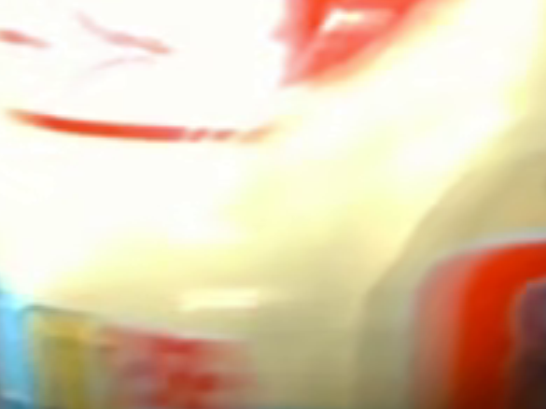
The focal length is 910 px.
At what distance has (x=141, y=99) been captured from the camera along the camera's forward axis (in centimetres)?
6.6

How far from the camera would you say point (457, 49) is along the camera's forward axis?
64mm

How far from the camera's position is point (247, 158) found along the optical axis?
66mm

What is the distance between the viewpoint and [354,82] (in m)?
0.064

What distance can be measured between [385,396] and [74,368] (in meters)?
0.025

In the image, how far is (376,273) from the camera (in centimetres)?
6.8

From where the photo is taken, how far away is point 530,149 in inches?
2.58

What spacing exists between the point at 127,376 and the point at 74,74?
0.078 ft

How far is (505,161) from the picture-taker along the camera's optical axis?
6.6 cm

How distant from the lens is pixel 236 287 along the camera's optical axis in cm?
6.9

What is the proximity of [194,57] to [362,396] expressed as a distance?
0.029 metres

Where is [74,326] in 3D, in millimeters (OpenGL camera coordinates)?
(-15, -10, -73)

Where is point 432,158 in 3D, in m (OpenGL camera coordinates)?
(0.012, 0.003, -0.066)

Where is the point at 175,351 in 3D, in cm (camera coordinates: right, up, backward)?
(-0.7, -1.1, -7.1)

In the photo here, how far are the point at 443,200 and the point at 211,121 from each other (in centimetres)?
1.8

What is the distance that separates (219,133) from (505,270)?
23mm

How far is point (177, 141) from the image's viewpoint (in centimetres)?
6.7
